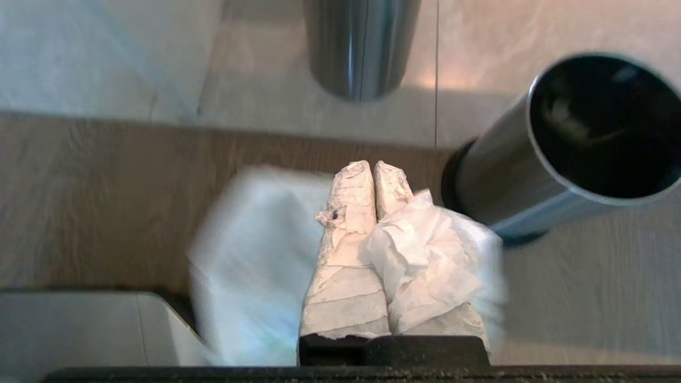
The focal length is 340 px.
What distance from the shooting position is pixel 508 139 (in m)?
0.47

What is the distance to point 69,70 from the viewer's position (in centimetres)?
79.0

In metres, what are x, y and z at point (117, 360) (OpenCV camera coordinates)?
(-0.259, 0.193, 0.395)

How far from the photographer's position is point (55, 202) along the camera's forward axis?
0.70 meters

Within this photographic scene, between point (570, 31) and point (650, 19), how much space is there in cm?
21.2

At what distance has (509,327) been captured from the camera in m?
0.65

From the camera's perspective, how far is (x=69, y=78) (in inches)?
30.87

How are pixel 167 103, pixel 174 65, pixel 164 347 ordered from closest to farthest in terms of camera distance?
pixel 164 347, pixel 174 65, pixel 167 103

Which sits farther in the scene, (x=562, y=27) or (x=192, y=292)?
(x=562, y=27)

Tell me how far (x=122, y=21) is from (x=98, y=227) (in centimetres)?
41.2

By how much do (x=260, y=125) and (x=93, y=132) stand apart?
0.36 m

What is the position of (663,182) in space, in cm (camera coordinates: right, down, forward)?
(40.0, -1.5, 42.2)

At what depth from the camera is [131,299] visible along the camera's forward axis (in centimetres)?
40.4

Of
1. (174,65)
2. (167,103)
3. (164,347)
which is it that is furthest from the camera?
(167,103)

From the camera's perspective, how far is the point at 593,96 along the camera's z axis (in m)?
0.49

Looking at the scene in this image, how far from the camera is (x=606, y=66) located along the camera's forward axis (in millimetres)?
449

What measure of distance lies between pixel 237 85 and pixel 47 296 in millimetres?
536

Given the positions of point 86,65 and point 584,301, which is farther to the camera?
point 86,65

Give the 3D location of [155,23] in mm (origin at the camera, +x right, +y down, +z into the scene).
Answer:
(-316, -290, 577)

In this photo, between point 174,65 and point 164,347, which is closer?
point 164,347

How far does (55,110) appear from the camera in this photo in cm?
76.1

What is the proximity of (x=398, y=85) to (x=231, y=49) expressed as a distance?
40.1cm

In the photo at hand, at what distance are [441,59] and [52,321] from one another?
0.84 m
